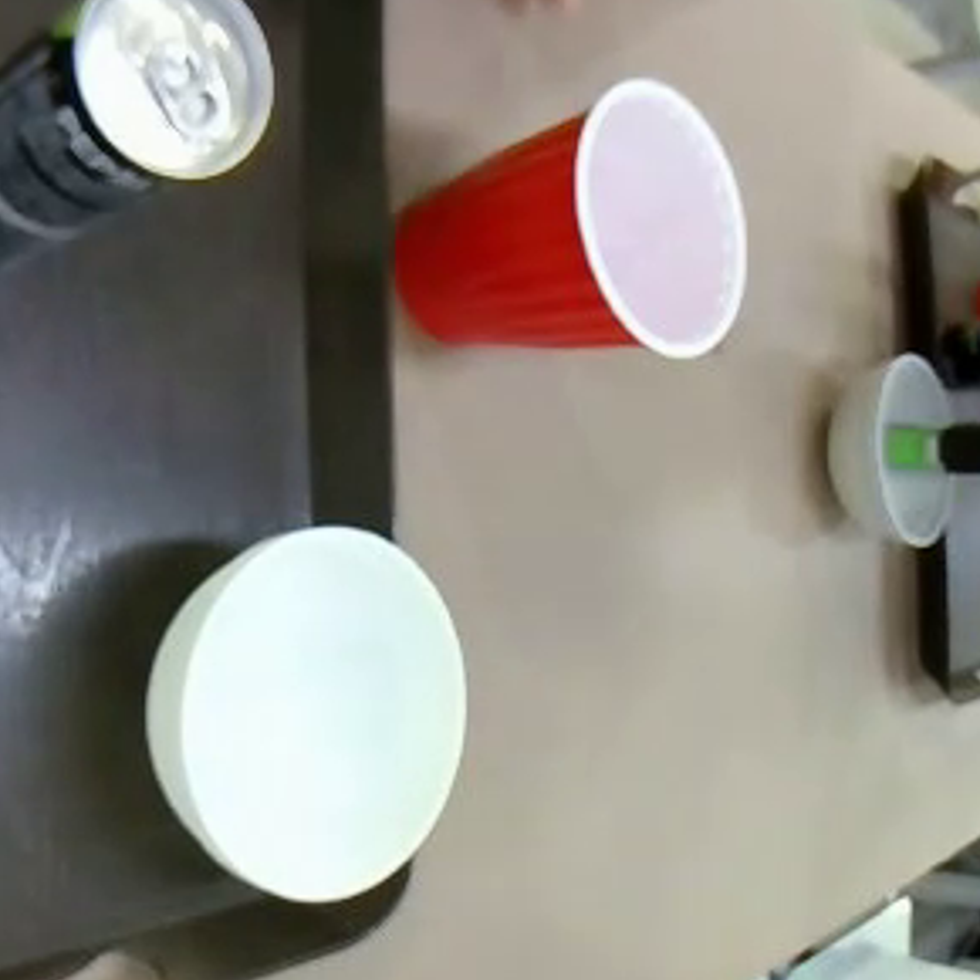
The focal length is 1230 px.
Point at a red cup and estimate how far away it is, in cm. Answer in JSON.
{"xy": [515, 238], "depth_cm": 39.5}
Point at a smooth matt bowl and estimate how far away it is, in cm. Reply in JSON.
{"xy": [305, 704], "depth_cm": 37.1}
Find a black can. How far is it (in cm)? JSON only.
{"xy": [140, 96], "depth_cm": 23.7}
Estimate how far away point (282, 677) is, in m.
0.362
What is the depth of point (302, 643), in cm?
36.6
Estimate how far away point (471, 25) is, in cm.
47.0
